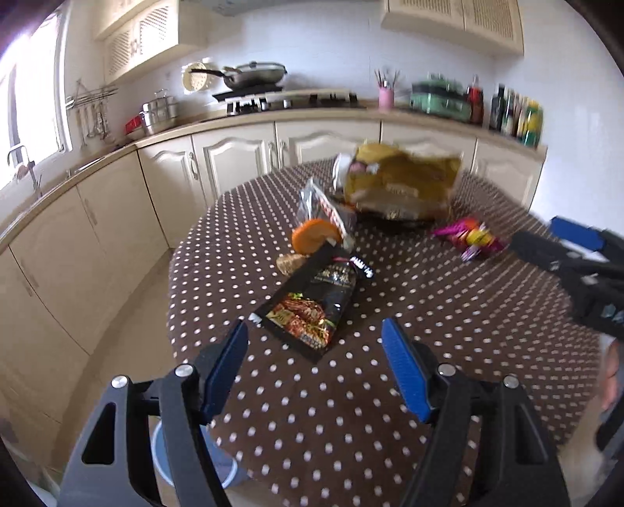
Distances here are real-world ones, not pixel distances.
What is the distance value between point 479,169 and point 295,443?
109.1 cm

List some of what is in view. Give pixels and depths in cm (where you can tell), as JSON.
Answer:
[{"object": "brown polka-dot cloth", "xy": [350, 410], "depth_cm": 11.3}, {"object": "silver wrapper", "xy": [323, 208], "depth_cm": 21.7}, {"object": "blue-rimmed bin", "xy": [161, 453]}, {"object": "big yellow-gold bag", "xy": [401, 183], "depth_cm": 21.6}, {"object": "black snack packet", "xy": [315, 304], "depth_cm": 16.8}]

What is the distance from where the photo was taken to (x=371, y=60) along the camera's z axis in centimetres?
97.7

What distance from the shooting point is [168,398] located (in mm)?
54

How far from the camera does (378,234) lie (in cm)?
24.4

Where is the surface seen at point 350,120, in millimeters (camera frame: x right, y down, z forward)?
(133, -522, 781)

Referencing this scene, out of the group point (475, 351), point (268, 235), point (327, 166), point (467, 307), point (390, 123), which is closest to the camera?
point (475, 351)

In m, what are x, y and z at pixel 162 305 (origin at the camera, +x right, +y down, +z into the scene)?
(-0.813, 0.241, 1.090)

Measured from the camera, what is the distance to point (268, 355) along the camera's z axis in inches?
5.63

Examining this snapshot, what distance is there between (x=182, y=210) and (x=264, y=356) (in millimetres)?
1278

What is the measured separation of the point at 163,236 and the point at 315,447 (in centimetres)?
154.4

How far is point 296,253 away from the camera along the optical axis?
0.728ft

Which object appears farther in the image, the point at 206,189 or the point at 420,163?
the point at 206,189

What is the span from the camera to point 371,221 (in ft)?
0.867

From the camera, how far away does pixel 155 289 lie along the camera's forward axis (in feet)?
3.873

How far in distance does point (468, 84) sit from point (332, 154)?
3.513 feet

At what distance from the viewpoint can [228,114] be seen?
1040 millimetres

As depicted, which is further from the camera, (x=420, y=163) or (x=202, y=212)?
(x=202, y=212)
